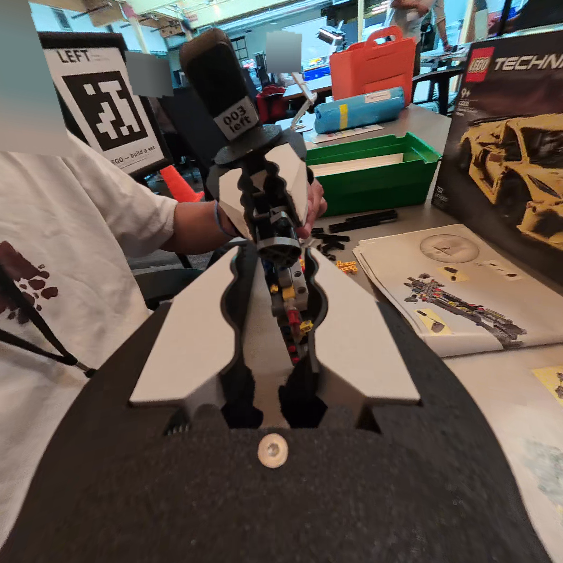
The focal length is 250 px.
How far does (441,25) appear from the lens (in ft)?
9.283

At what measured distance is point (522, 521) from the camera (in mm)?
46

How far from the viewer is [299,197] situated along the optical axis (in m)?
0.176

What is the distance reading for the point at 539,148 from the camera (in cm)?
32.5

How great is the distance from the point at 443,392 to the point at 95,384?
0.089 m

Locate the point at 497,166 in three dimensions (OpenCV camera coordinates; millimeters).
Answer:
(326, -175, 385)

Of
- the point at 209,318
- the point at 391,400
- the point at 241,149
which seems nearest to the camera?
the point at 391,400

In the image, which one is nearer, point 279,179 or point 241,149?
point 279,179

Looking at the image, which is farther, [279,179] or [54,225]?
[54,225]

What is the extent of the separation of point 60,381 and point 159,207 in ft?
0.948

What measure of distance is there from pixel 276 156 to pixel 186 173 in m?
3.958

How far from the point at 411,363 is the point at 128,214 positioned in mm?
439

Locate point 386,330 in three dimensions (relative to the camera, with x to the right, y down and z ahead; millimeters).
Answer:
(34, 15, 83)

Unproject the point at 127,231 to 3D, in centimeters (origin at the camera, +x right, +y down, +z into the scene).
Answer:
(-24.8, -8.2, 40.0)

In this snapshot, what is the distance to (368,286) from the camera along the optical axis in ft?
1.332

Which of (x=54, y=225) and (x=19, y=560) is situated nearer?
(x=19, y=560)

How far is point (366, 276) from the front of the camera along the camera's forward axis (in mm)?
424

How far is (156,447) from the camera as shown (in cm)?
5.0

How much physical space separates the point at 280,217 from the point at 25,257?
0.901 feet

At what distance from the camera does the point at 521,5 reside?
259.5cm

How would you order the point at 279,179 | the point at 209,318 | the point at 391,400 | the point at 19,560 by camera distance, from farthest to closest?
the point at 279,179 → the point at 209,318 → the point at 391,400 → the point at 19,560

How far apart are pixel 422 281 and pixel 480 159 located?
0.227m

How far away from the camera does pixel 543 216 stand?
34.0 centimetres
